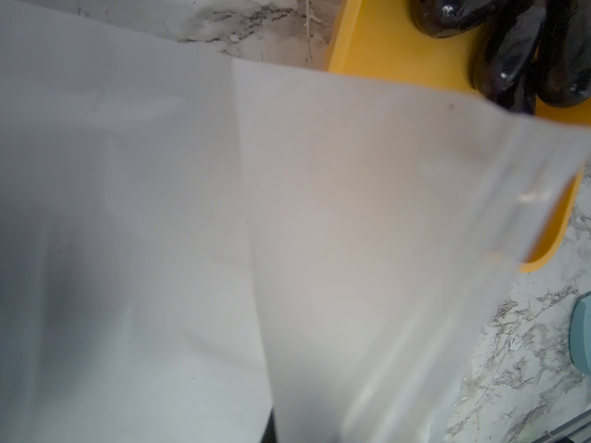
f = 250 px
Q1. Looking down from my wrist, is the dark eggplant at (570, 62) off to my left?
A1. No

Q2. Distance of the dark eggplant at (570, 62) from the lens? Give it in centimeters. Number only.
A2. 20

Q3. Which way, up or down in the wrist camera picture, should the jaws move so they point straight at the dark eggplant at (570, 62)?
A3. up

